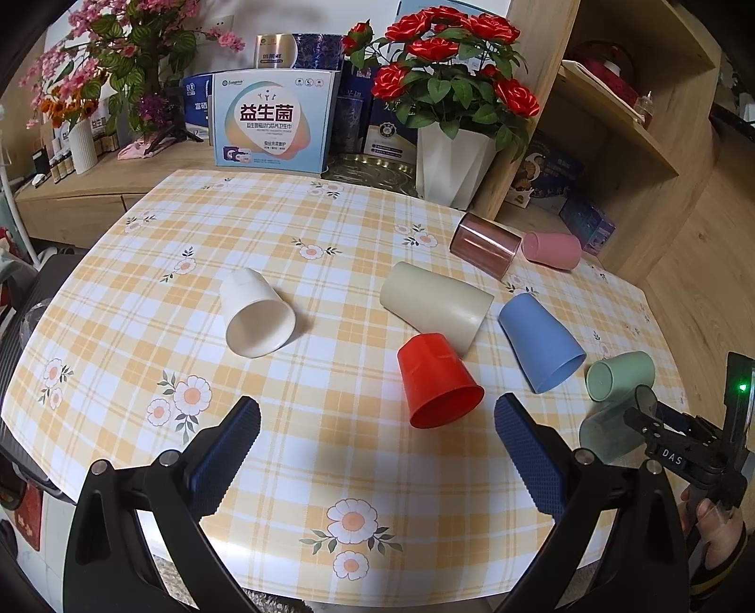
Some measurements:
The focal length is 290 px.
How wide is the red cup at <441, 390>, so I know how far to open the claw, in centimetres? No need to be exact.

5

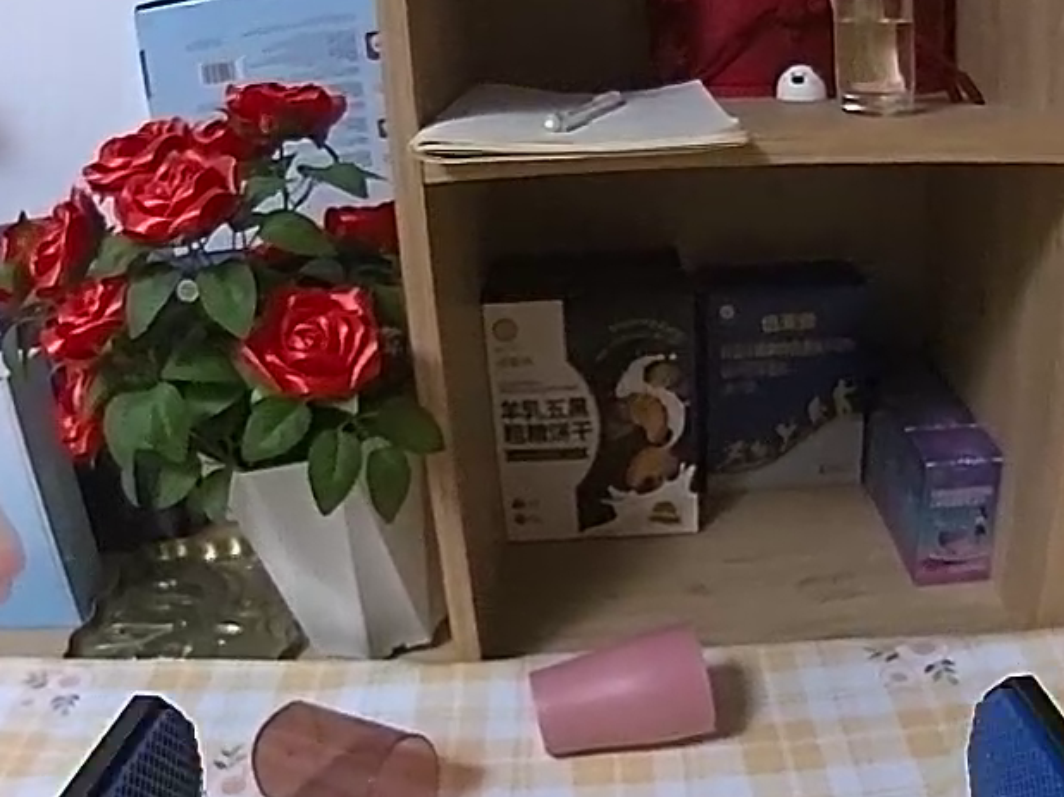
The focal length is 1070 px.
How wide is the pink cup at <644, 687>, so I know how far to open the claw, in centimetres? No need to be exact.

6

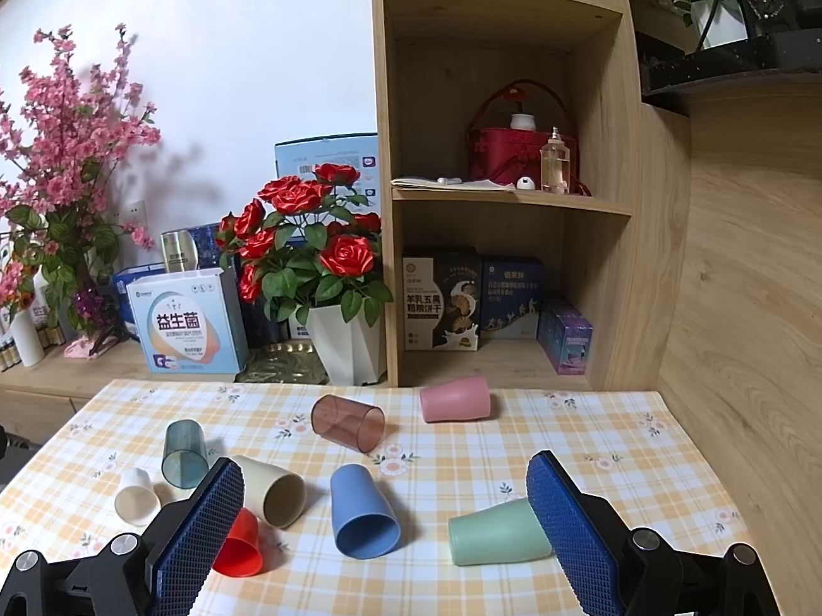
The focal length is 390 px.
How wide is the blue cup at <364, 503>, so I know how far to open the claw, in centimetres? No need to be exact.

6

